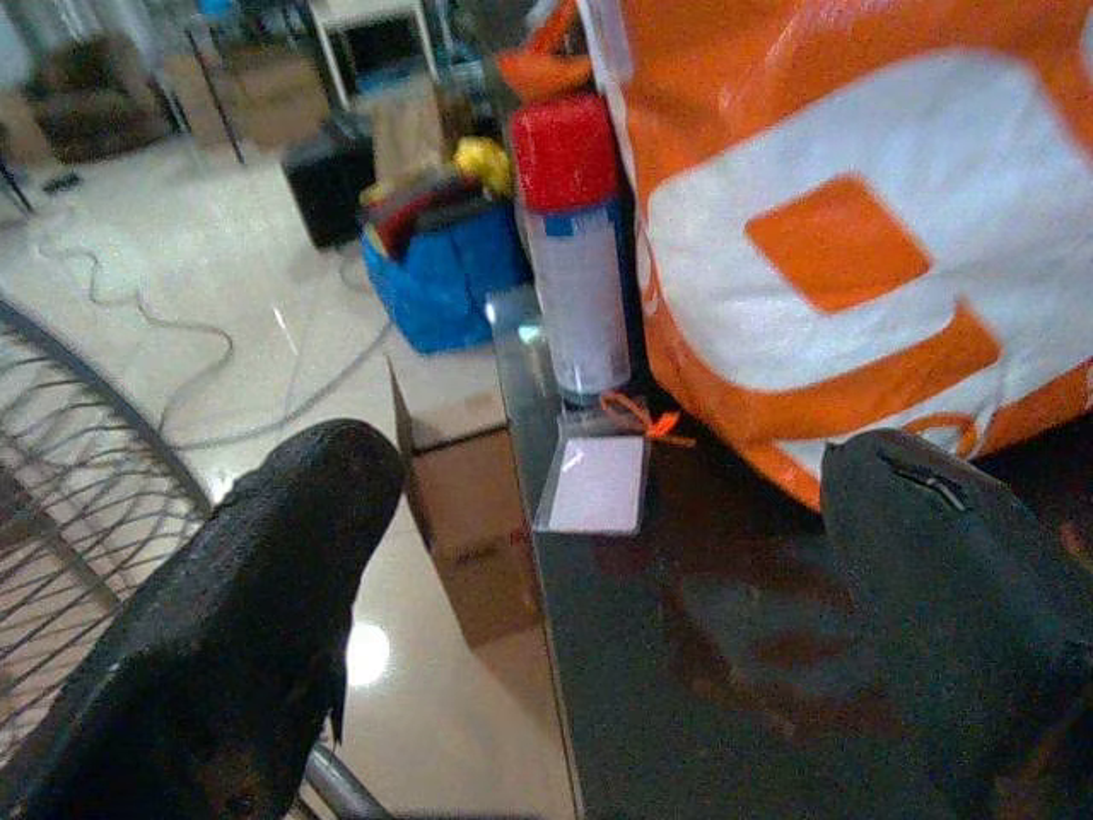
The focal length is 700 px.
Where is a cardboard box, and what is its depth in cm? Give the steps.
Location: (461, 486)
Edge pixels: (446, 408), (494, 637)
Size in the image = √((494 − 446)² + (637 − 408)²) = 234 px
True size ≈ 33.6 cm
Depth = focal length × true size / size in the image = 700 × 33.6 / 234 = 100.5 cm
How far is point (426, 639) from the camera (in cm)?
94.7
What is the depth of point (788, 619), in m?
0.338
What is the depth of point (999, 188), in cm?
27.5
